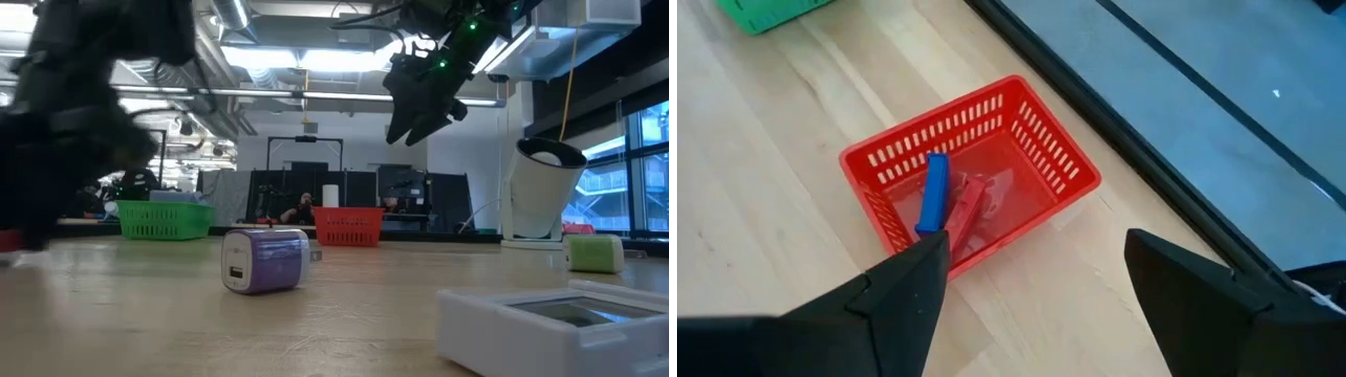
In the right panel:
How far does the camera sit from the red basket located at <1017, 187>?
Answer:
294 millimeters
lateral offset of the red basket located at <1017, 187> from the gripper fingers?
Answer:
left 5 millimeters
